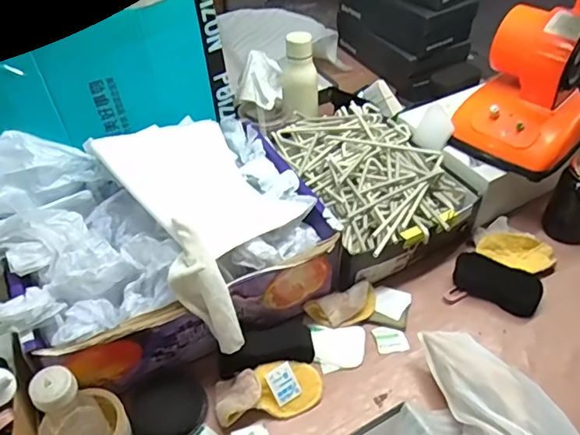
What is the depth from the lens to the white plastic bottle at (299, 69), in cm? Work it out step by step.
Opposite edges: (297, 31), (299, 115)
Actual size across the view ≈ 15.4 cm
Apparent size = √((299 - 297)² + (115 - 31)²) = 84 px
Focal length ≈ 530 px
Distance from the camera = focal length · actual size / apparent size = 530 · 15.4 / 84 = 97.2 cm
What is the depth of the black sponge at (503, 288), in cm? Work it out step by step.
Opposite edges: (454, 268), (540, 301)
Actual size across the view ≈ 14.1 cm
Apparent size = √((540 - 454)² + (301 - 268)²) = 92 px
Distance from the camera = focal length · actual size / apparent size = 530 · 14.1 / 92 = 81.2 cm
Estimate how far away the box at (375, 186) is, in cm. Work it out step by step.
Opposite edges: (342, 107), (413, 263)
Actual size across the view ≈ 29.1 cm
Apparent size = √((413 - 342)² + (263 - 107)²) = 171 px
Distance from the camera = focal length · actual size / apparent size = 530 · 29.1 / 171 = 90.2 cm
